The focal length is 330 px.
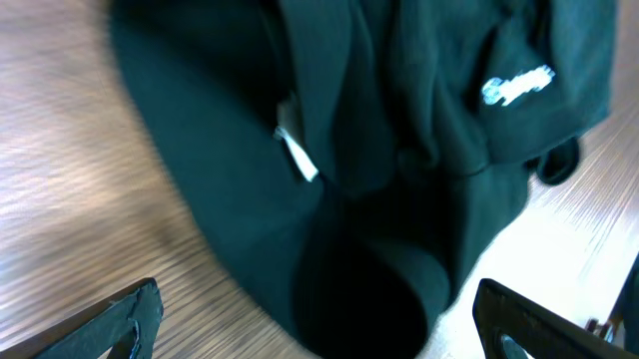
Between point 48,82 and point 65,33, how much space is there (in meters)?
0.01

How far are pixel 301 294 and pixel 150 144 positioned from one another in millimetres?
91

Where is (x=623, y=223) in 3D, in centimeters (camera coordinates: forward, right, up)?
(50.6, 47.9, -6.8)

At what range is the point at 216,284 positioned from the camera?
12.6 centimetres

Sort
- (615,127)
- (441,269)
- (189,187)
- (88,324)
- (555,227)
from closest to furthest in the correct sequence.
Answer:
(88,324) → (189,187) → (441,269) → (555,227) → (615,127)

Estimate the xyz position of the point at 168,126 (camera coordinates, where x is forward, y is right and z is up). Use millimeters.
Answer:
(112, -53, 19)

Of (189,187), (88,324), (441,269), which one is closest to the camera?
(88,324)

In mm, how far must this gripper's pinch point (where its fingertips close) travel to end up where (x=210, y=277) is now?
51

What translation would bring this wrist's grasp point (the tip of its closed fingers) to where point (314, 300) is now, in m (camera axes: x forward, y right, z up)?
(0.058, -0.002, -0.023)

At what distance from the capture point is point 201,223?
0.12 meters

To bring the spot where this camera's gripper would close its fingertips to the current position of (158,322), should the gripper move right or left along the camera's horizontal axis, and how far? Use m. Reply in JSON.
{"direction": "left", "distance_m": 0.046}

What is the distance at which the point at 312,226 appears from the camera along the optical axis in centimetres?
15.0

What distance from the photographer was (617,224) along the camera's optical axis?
1.579 ft

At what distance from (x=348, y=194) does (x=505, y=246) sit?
188mm

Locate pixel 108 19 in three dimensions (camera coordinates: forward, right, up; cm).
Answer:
(10.0, -6.6, 5.0)

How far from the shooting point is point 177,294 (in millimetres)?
118

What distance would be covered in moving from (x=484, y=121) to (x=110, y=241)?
163 millimetres

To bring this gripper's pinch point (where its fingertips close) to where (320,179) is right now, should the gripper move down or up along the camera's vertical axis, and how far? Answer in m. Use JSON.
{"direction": "up", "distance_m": 0.034}

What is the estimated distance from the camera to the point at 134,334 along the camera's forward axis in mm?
82

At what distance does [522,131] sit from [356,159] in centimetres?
8.6

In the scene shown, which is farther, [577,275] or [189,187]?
[577,275]

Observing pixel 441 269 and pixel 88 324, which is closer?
pixel 88 324

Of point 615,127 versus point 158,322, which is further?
point 615,127

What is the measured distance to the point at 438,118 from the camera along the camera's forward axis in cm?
14.2

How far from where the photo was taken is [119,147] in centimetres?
10.4

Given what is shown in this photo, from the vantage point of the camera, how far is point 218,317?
0.13m

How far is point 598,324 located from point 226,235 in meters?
0.57
